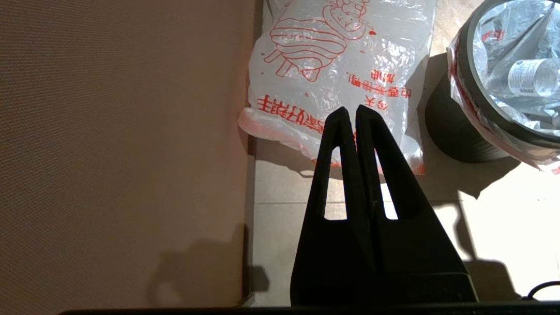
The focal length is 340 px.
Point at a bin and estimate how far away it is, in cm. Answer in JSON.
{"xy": [451, 134], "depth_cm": 68.6}
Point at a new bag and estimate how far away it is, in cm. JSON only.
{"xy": [333, 61], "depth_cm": 68.1}
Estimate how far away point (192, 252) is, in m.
0.401
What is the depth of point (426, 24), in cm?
78.6
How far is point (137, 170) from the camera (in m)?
0.281
